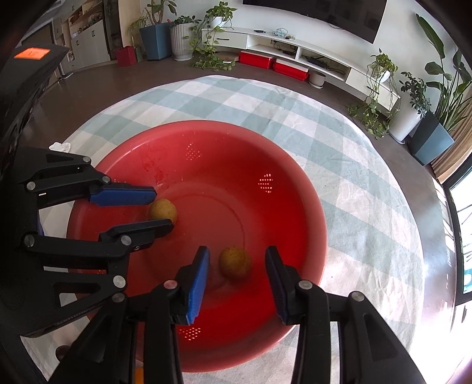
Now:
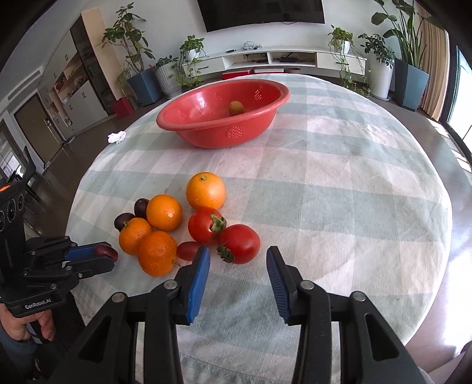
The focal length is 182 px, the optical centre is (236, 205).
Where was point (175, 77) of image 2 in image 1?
[190, 40]
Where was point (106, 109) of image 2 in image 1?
[110, 53]
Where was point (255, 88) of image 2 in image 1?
[267, 169]
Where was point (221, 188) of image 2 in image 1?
out of view
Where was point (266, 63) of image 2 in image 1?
[292, 57]
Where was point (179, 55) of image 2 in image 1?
[203, 18]
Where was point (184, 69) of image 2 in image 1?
[203, 34]
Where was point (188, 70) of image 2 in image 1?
[205, 36]
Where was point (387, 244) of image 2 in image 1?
out of view
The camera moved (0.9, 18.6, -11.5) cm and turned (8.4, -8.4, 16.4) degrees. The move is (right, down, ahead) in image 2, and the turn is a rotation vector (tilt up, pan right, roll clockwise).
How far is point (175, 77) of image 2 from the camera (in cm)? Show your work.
Same point in image 1: (190, 40)
Lens distortion: too large to triangulate
Depth ~ 175.1 cm
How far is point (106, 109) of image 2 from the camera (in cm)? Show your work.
Same point in image 1: (110, 53)
Lens distortion: too large to triangulate
Depth ~ 235.5 cm
